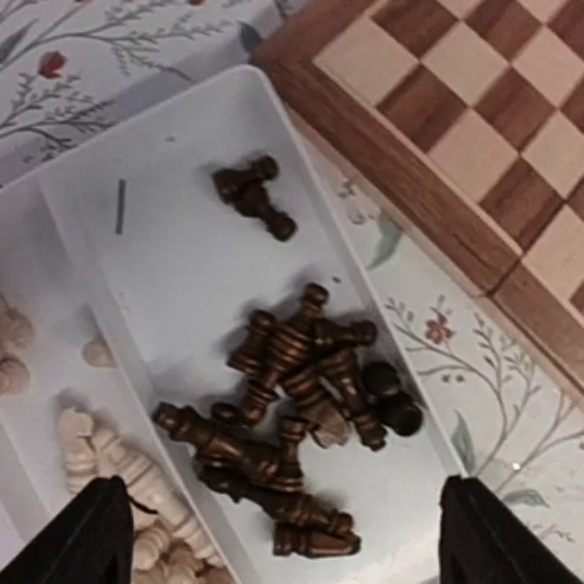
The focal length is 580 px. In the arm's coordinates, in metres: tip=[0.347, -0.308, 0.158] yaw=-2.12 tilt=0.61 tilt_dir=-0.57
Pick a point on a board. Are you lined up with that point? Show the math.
Board: at (564, 80)
Spot straight below the gripper: (283, 395)
Error right in the picture ≈ 0.130 m
Error up in the picture ≈ 0.136 m
Picture right, in the arm's axes = (cos(yaw), sin(yaw)) = (cos(-2.12), sin(-2.12)) = (-0.522, -0.853)
Picture up, in the arm's axes = (-sin(yaw), cos(yaw)) = (0.853, -0.522)
Move = error right · picture right + error up · picture up = 0.130 · (-0.522, -0.853) + 0.136 · (0.853, -0.522) = (0.048, -0.182) m
New position = tip + move = (0.347, -0.308) + (0.048, -0.182) = (0.395, -0.490) m
Length of the move = √(0.048² + (-0.182)²) = 0.188 m
Lined up (within 0.02 m)? 0.188 ≥ 0.02, so no
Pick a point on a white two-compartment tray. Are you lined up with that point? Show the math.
White two-compartment tray: at (151, 265)
Spot straight below the gripper: (283, 395)
Error right in the picture ≈ -0.058 m
Error up in the picture ≈ 0.055 m
Picture right, in the arm's axes = (cos(yaw), sin(yaw)) = (cos(-2.12), sin(-2.12)) = (-0.522, -0.853)
Picture up, in the arm's axes = (-sin(yaw), cos(yaw)) = (0.853, -0.522)
Move = error right · picture right + error up · picture up = -0.058 · (-0.522, -0.853) + 0.055 · (0.853, -0.522) = (0.077, 0.021) m
New position = tip + move = (0.347, -0.308) + (0.077, 0.021) = (0.424, -0.287) m
Length of the move = √(0.077² + 0.021²) = 0.080 m
Lined up (within 0.02 m)? 0.080 ≥ 0.02, so no
